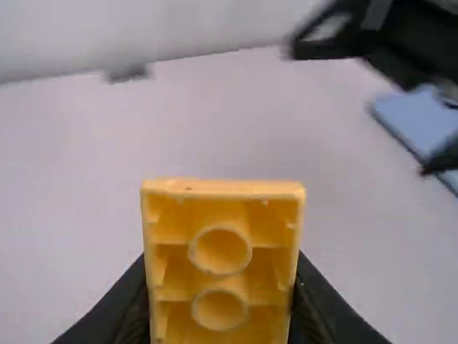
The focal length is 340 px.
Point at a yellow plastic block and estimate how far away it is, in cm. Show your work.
Location: (222, 285)
Edge pixels: (144, 261), (297, 261)
Apparent span = 297 - 144 = 153 px
Real span ≈ 3.4 cm
Distance from the camera = focal length × real span / apparent span = 340 × 3.4 / 153 = 7.6 cm
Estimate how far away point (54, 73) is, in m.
0.450
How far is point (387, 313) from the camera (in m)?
0.349
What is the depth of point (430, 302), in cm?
37.3
